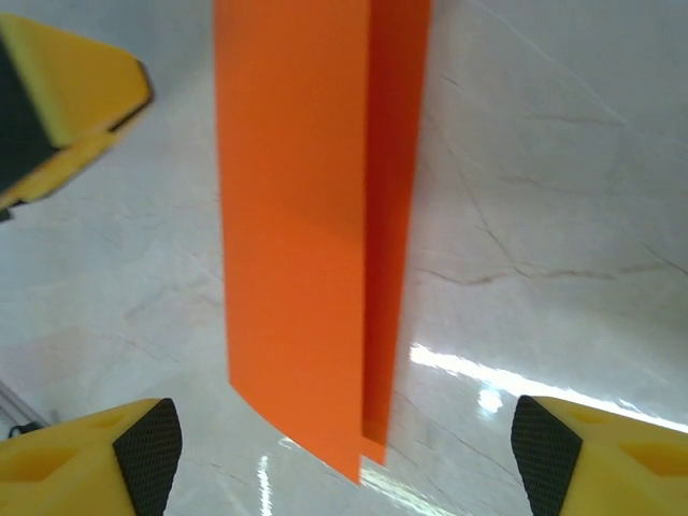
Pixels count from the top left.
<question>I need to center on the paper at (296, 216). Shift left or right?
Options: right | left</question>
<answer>left</answer>
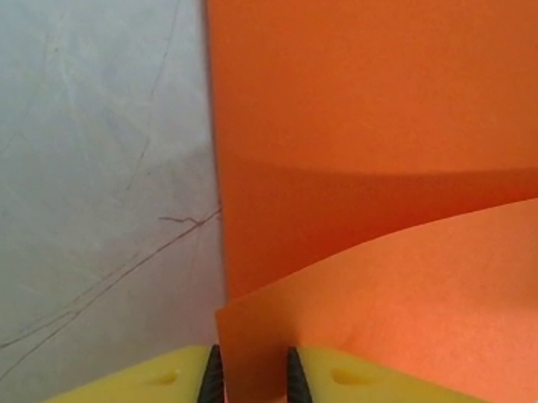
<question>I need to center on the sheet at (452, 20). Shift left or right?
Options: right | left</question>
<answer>right</answer>
